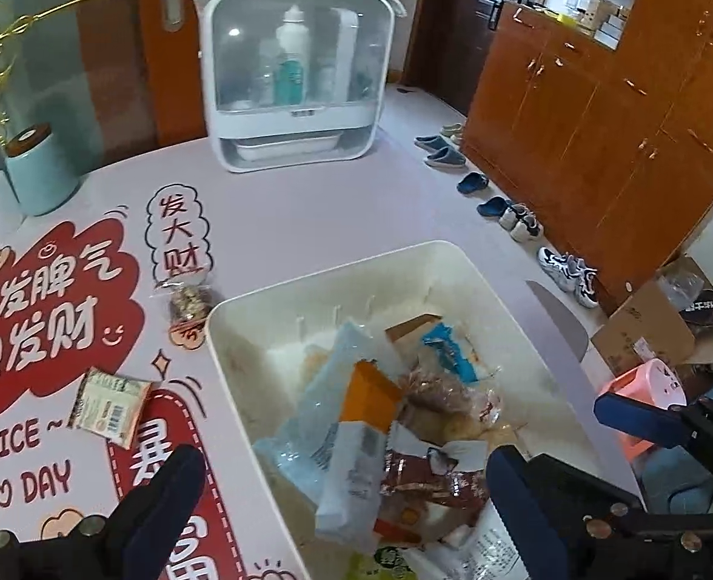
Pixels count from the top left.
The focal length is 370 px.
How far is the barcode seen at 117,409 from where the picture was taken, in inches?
About 10.9in from the camera.
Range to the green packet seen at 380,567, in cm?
About 22.6cm.
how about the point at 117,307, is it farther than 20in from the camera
No.
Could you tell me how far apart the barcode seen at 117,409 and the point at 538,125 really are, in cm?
Approximately 197.9cm.
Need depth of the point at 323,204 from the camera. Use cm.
About 50.5cm from the camera.
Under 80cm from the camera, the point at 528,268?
No.
